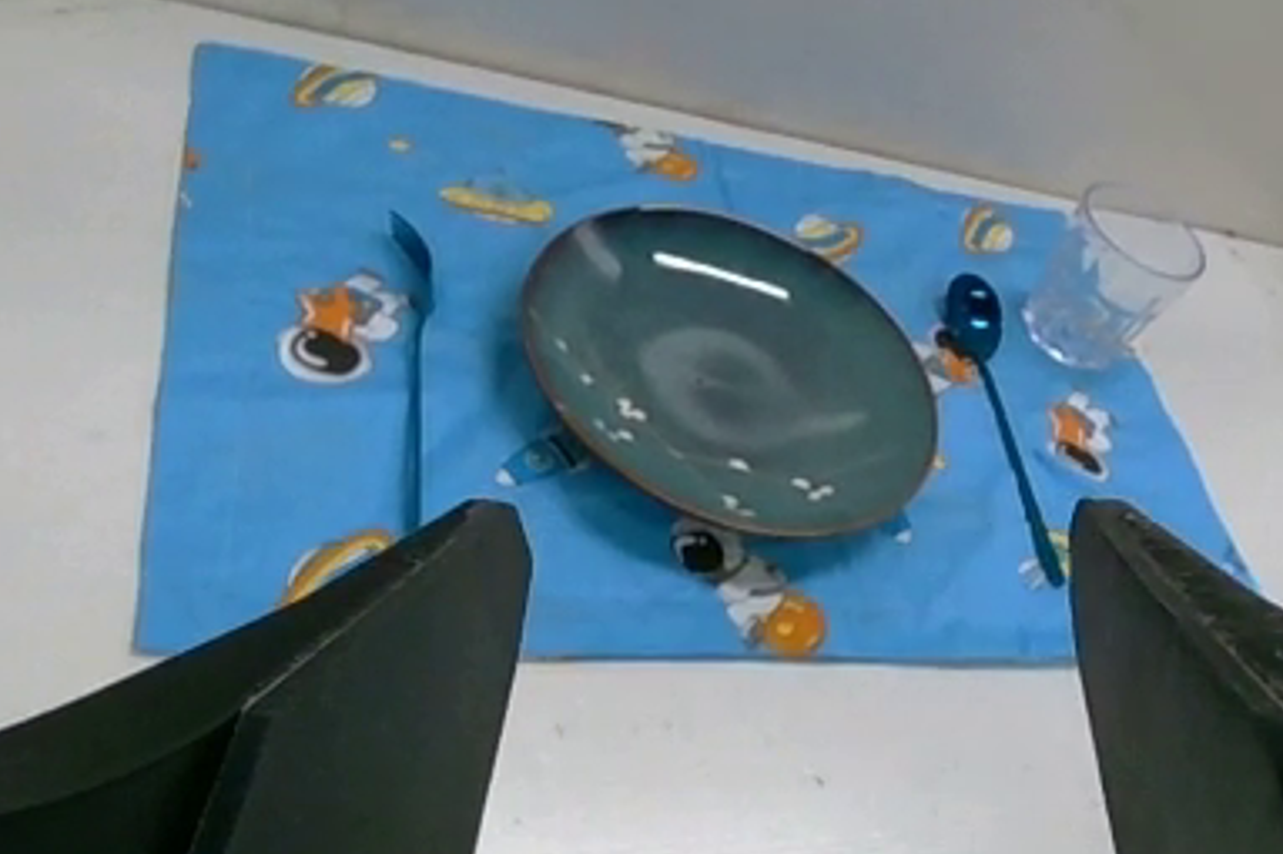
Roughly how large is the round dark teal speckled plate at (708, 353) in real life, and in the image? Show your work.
Physical size: about 21.2 cm
Edges: (530, 273), (926, 471)
Size in pixels = sqrt((926 - 530)^2 + (471 - 273)^2) = 443 px
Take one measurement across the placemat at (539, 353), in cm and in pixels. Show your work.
Physical size: about 40.0 cm
Edges: (166, 348), (953, 360)
Size in pixels = sqrt((953 - 166)^2 + (360 - 348)^2) = 787 px
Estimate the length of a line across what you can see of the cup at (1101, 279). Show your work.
Physical size: about 7.2 cm
Edges: (1053, 251), (1156, 313)
Size in pixels = sqrt((1156 - 1053)^2 + (313 - 251)^2) = 120 px
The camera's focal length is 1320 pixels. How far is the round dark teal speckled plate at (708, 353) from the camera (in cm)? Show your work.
Distance = focal length * physical size / size in pixels = 1320 * 21.2 / 443 = 63.2 cm
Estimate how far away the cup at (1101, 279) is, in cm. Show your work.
Distance = focal length * physical size / size in pixels = 1320 * 7.2 / 120 = 79.2 cm
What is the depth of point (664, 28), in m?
0.768
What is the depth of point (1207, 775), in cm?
9.4
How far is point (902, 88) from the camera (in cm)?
84.5
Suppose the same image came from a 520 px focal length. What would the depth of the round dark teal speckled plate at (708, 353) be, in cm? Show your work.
Distance = focal length * physical size / size in pixels = 520 * 21.2 / 443 = 24.9 cm
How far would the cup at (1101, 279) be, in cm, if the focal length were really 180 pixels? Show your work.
Distance = focal length * physical size / size in pixels = 180 * 7.2 / 120 = 10.8 cm
